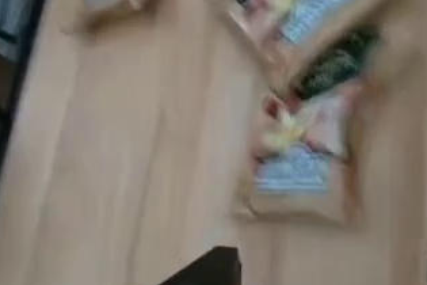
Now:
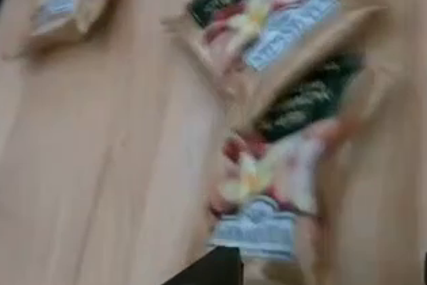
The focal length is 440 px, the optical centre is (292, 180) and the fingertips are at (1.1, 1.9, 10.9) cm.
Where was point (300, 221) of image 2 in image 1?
[331, 163]
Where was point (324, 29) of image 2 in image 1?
[348, 5]
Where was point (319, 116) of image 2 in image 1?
[344, 77]
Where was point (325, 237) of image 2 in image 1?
[352, 174]
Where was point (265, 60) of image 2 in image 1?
[297, 31]
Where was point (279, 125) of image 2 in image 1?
[311, 85]
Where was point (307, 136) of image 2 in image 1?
[335, 95]
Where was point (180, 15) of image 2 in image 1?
out of view
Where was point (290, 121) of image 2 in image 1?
[320, 82]
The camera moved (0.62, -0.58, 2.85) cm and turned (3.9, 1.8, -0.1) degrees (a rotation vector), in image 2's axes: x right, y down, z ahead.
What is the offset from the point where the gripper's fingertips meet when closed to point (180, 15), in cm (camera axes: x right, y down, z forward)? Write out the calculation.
Same point in image 1: out of view, so can't triangulate
Depth ≈ 16.6 cm
Right of the camera = (x − centre x) × depth / focal length = (180 − 292) × 16.6 / 440 = -4.2 cm
Down from the camera = (y − centre y) × depth / focal length = (15 − 180) × 16.6 / 440 = -6.2 cm
Offset = (right, down, depth) − fingertips = (-4.2, -6.2, 16.6) − (1.1, 1.9, 10.9) = (-5.3, -8.1, 5.7) cm
Is that point where the fingertips would close? no
